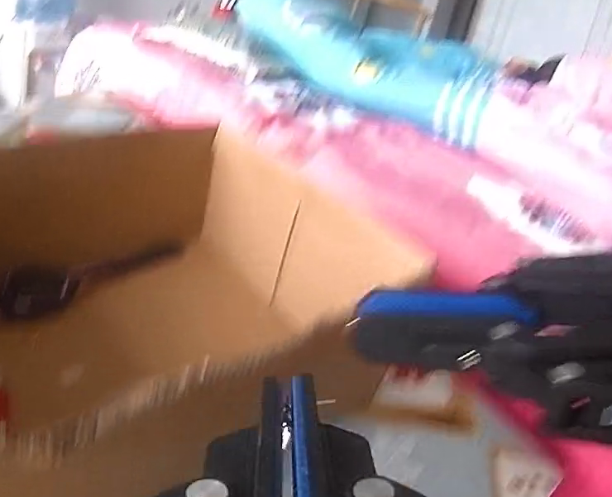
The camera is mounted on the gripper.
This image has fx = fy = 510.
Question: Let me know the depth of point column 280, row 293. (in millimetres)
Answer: Approx. 389 mm

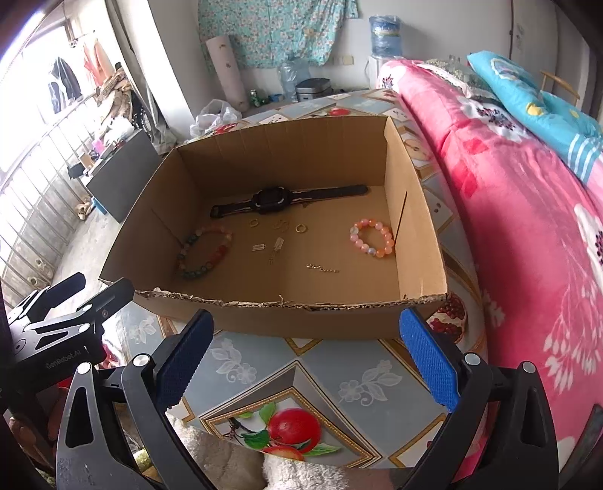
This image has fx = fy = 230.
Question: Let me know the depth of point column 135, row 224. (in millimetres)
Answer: Approx. 217 mm

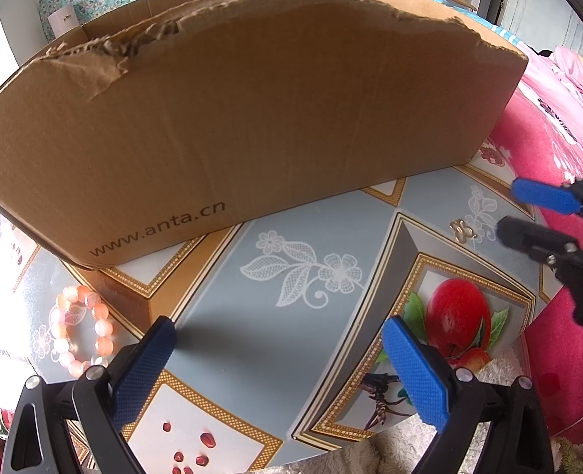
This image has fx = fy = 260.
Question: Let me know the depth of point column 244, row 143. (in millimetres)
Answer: Approx. 90 mm

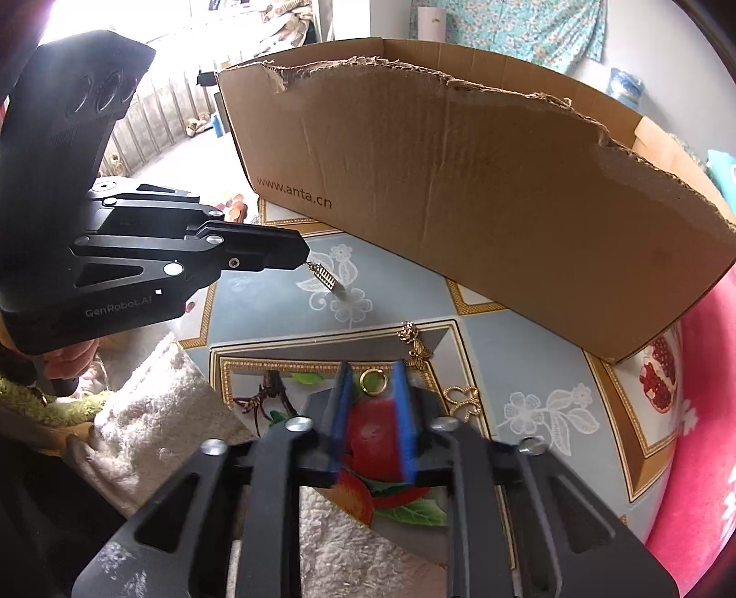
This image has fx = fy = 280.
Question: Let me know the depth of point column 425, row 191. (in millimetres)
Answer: Approx. 122 mm

